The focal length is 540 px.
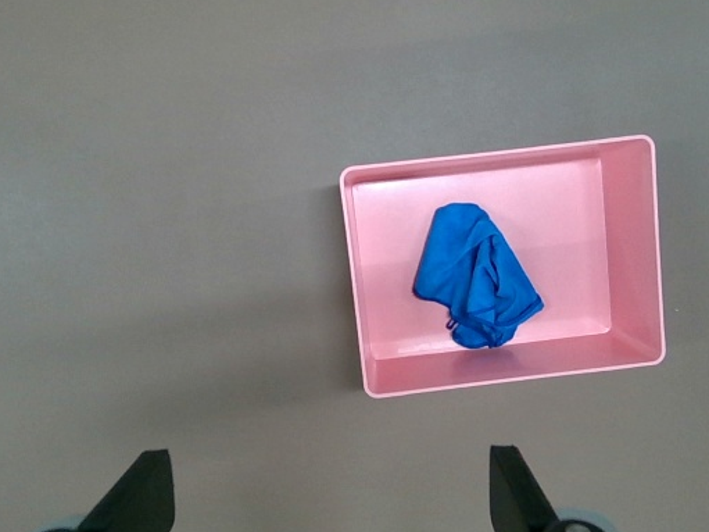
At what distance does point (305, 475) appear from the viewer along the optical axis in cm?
67.8

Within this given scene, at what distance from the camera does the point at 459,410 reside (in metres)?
0.666

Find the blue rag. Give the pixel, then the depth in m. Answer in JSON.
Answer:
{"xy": [475, 275], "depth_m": 0.597}

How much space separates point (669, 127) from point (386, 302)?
0.394m

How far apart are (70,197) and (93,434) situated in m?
0.292

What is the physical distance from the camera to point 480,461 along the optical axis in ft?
2.211

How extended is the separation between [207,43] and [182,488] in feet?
1.775

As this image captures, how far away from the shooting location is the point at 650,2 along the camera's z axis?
602 millimetres

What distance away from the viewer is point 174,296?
65.0 cm

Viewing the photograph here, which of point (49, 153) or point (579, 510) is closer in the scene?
point (49, 153)

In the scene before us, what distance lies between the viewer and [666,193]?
629 millimetres

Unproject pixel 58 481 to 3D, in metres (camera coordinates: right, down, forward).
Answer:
(-0.372, 0.271, 0.682)

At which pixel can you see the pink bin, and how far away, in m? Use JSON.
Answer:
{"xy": [502, 374], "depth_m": 0.575}

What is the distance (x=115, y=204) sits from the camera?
0.637m

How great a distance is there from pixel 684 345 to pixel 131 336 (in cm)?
68.1

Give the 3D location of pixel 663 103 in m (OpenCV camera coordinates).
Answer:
(0.364, -0.191, 0.616)

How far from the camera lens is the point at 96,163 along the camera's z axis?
0.632 meters

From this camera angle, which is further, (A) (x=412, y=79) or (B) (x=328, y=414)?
(B) (x=328, y=414)

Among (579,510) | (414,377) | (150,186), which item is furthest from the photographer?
(579,510)
